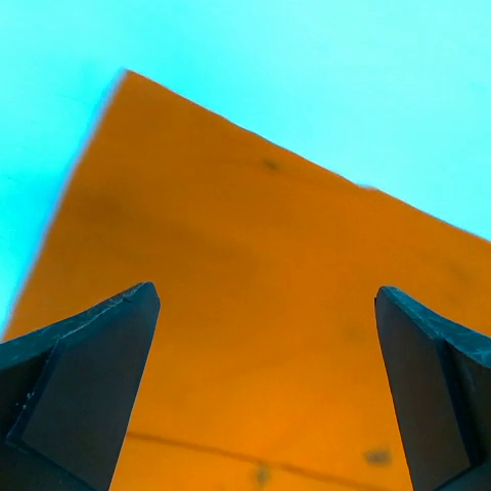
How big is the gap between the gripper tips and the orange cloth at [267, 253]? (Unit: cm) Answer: about 13 cm
